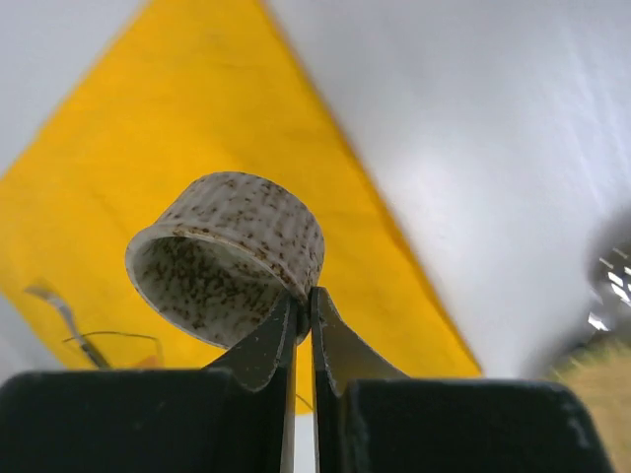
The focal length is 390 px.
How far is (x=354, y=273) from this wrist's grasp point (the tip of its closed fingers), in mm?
165

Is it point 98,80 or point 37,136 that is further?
point 37,136

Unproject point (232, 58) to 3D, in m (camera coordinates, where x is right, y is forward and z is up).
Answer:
(-0.058, 0.266, 0.126)

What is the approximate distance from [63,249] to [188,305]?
1.162 feet

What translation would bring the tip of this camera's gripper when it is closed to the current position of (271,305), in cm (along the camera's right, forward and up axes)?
(-1.6, 2.2, -0.9)

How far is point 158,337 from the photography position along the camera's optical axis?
0.445 m

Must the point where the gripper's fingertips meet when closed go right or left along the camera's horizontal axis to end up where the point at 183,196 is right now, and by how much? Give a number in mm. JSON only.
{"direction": "left", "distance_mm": 43}

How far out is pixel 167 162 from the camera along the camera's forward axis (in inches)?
12.86

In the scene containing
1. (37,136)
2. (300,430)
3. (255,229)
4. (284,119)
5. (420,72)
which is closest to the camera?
(300,430)

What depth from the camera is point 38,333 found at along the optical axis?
543 mm

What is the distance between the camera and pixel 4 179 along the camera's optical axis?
16.31 inches

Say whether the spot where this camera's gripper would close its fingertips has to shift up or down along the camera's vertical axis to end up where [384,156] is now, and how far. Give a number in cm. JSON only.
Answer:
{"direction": "up", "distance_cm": 7.7}

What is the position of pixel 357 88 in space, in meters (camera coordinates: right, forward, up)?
(0.027, 0.247, 0.097)

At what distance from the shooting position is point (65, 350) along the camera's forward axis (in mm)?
537

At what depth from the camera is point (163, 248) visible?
152 millimetres

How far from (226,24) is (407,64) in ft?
0.408

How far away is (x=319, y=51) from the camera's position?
0.245 meters

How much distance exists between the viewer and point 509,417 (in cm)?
3.2

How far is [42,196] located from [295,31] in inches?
13.01

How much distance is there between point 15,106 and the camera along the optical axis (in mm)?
360

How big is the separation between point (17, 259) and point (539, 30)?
577 mm

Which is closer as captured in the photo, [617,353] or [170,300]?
[170,300]

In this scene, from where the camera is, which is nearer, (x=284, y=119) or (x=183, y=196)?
(x=183, y=196)

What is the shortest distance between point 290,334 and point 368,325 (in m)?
0.241

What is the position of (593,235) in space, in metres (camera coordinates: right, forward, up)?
(0.172, 0.237, 0.003)

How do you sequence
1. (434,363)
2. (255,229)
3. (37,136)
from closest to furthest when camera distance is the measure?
(255,229) < (434,363) < (37,136)

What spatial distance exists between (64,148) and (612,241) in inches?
17.63
